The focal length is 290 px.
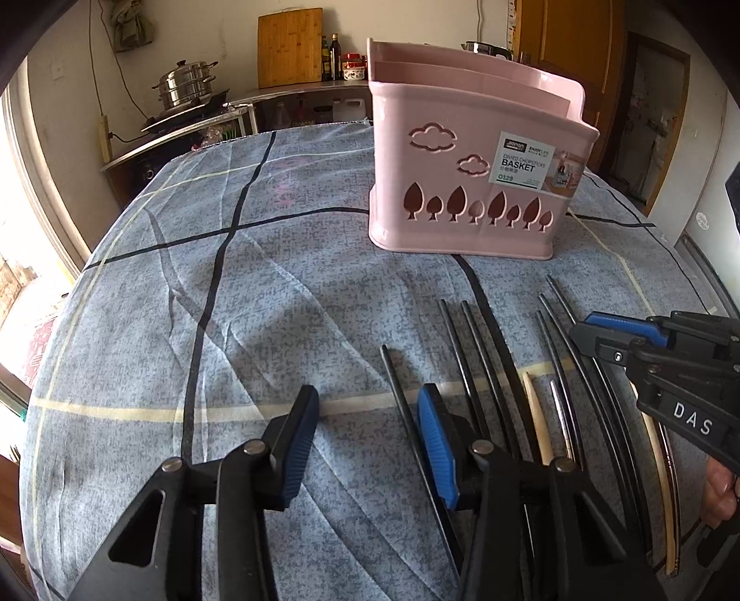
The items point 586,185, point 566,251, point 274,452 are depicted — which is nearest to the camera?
point 274,452

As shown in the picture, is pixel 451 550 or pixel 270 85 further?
pixel 270 85

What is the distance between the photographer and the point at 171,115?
2.446 feet

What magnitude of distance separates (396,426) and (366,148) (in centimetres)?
32.2

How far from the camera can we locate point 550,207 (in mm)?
161

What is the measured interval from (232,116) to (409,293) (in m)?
1.067

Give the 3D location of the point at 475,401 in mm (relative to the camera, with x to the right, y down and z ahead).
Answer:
(48, 45, 117)

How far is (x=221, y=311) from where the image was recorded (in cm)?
15.2

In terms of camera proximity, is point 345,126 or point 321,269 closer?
point 321,269

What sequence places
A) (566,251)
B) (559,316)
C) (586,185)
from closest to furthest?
1. (559,316)
2. (566,251)
3. (586,185)

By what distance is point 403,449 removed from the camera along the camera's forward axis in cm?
10.6

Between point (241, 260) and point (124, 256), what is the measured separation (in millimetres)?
151

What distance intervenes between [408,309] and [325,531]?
115mm

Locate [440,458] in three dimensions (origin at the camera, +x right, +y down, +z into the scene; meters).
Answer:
(0.022, 0.047, 0.075)

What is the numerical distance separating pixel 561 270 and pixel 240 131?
1175 mm

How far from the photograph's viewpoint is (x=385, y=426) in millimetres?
113

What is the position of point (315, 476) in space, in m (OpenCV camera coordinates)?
(-0.022, 0.070, 0.097)

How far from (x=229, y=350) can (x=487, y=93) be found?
222 mm

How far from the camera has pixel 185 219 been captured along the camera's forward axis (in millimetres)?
227

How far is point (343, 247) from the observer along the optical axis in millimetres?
189

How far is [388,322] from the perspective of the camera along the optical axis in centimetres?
14.8

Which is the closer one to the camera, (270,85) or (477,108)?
(477,108)

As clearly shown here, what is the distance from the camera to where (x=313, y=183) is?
0.254 meters
